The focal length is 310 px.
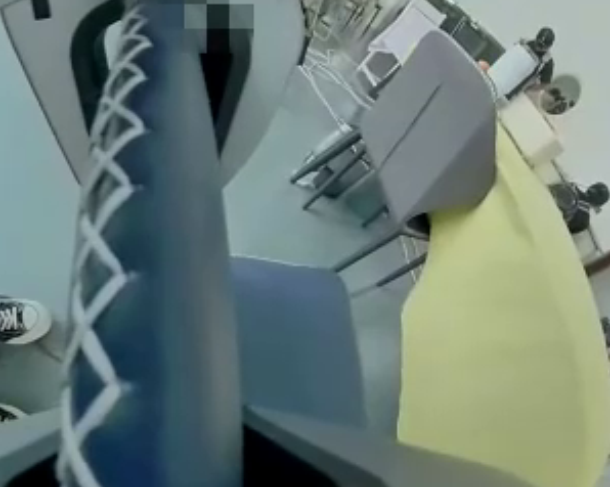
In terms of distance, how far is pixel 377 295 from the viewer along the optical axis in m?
1.496

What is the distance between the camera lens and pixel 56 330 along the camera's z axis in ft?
1.945

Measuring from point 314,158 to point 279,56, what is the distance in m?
1.281

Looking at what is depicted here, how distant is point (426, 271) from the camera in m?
0.826

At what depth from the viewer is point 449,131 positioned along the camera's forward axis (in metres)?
0.727

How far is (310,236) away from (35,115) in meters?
1.243

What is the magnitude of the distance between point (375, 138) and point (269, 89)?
36.60 inches

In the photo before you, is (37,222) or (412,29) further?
(412,29)

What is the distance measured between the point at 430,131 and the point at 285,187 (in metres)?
0.774

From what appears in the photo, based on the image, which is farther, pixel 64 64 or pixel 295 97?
pixel 295 97

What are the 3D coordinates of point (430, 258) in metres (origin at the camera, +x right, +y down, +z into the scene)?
(0.330, 0.038, 0.848)

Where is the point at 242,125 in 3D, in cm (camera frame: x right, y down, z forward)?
(-2.4, -4.9, 12.3)

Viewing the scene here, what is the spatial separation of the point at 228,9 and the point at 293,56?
0.097 feet

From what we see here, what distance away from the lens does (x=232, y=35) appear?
9.8 centimetres

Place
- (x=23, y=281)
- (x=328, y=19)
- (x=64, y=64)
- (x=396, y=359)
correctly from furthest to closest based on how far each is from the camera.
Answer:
(x=328, y=19) → (x=396, y=359) → (x=23, y=281) → (x=64, y=64)

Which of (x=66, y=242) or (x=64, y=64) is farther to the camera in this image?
(x=66, y=242)

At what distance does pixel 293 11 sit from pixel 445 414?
81.5 centimetres

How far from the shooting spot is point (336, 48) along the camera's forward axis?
9.405ft

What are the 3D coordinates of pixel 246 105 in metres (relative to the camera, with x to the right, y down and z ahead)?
(-0.020, -0.055, 0.117)

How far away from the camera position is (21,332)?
523mm

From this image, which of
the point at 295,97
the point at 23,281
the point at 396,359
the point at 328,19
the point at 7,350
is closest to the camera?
the point at 7,350

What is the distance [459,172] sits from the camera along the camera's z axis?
0.741 m

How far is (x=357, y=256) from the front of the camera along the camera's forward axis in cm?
111.1
